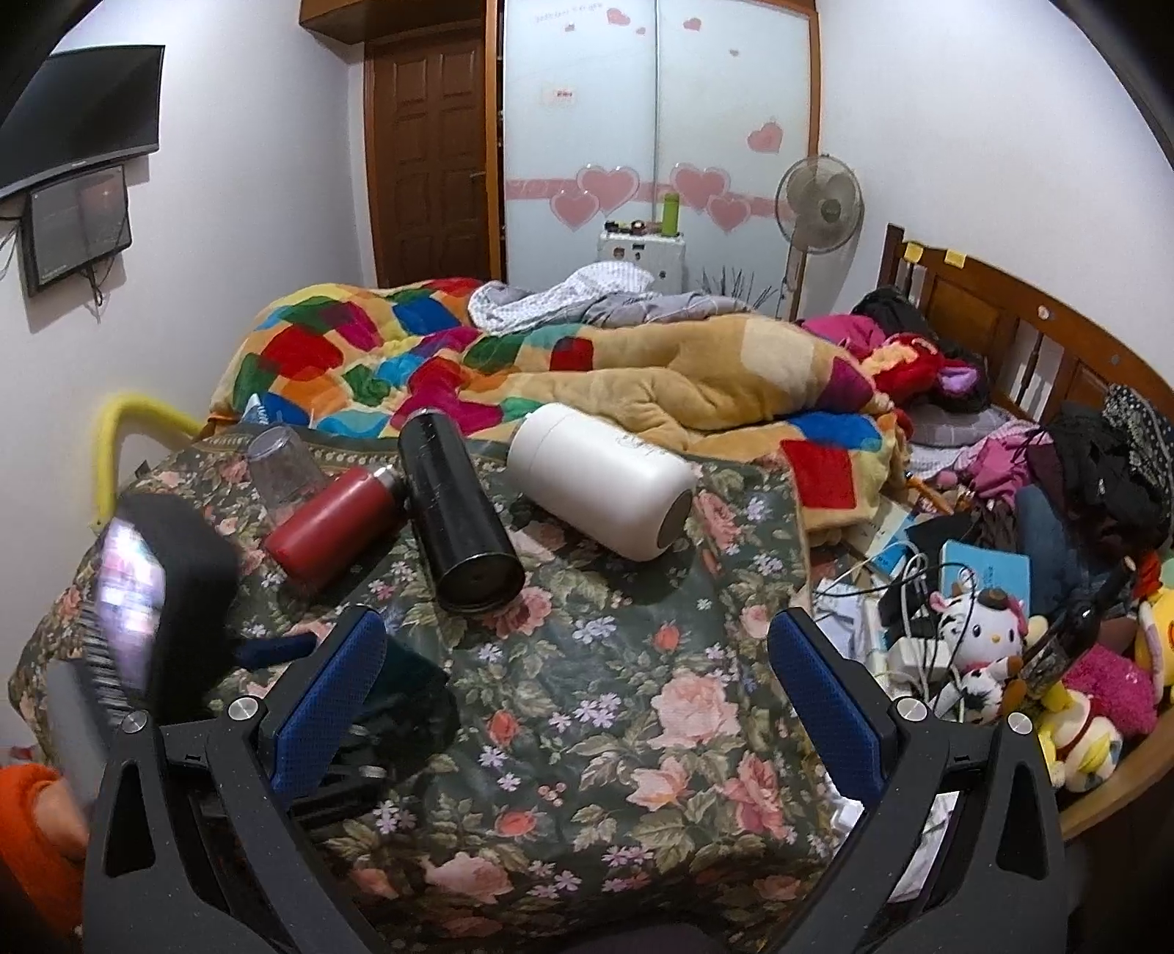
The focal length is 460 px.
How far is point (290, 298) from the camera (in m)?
0.86
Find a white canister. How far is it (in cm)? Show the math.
Pixel: (602, 492)
Edge pixels: (575, 529), (622, 430)
Apparent size = √((622 - 575)² + (529 - 430)²) = 110 px
Actual size ≈ 7.8 cm
Depth = focal length × actual size / apparent size = 460 × 7.8 / 110 = 32.6 cm
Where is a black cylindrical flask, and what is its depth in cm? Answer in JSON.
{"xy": [458, 514], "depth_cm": 29.5}
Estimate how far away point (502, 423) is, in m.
0.68
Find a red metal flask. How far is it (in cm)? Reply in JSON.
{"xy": [330, 525], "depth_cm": 29.8}
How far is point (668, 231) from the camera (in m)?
1.60
